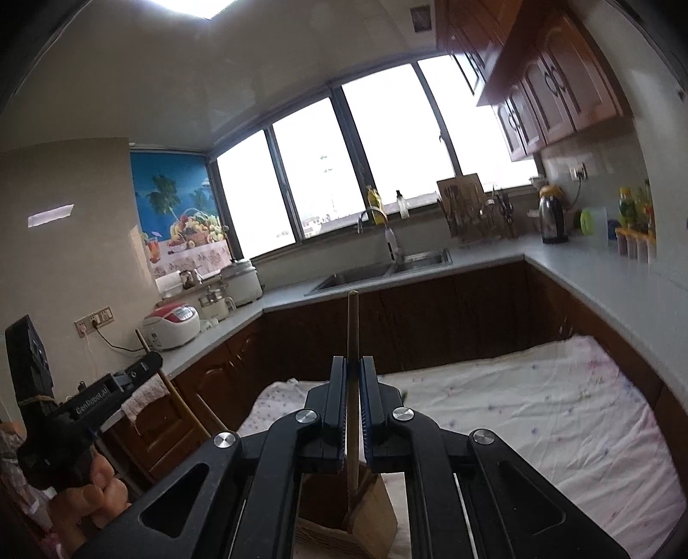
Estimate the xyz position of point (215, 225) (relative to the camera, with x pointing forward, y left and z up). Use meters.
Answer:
(2.066, 1.182, 0.612)

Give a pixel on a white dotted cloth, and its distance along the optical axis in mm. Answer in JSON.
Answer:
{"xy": [537, 408], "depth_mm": 315}

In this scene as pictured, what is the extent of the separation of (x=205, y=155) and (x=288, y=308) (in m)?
1.813

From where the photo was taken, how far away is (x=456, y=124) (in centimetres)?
146.0

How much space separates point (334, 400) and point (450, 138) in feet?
6.378

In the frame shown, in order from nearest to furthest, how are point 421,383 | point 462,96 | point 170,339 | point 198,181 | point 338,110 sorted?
1. point 421,383
2. point 170,339
3. point 462,96
4. point 338,110
5. point 198,181

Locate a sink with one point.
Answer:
(387, 268)

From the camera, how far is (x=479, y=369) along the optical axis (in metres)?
0.458

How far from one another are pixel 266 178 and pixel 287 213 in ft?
1.235

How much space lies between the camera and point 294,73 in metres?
1.334

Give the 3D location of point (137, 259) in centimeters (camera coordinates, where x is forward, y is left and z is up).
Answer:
(124.0, 130.7, 21.9)

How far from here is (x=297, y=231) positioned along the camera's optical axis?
2045 mm

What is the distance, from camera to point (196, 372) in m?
0.977

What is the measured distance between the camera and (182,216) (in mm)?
1723

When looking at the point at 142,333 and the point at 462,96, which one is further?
the point at 462,96

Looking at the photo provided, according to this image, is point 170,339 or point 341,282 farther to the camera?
point 341,282

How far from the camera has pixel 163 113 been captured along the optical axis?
1104mm

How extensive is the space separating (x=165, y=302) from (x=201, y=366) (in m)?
0.655

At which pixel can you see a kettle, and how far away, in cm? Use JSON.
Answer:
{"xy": [552, 214], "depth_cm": 91.0}

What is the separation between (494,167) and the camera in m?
1.478
